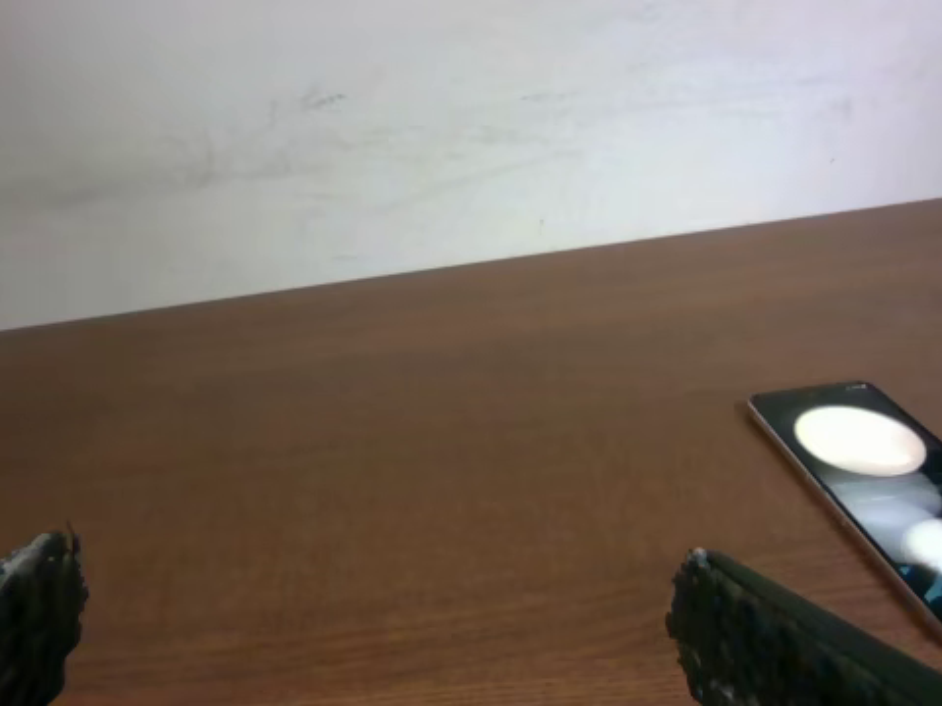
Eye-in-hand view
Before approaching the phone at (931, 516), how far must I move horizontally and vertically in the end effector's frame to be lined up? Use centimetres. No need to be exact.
To center the phone at (931, 516) on the tool axis, the gripper moves 24 centimetres right and 12 centimetres down.

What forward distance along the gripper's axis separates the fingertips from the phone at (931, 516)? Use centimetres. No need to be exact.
The approach-axis offset between the TCP and the phone at (931, 516) is 15 centimetres.

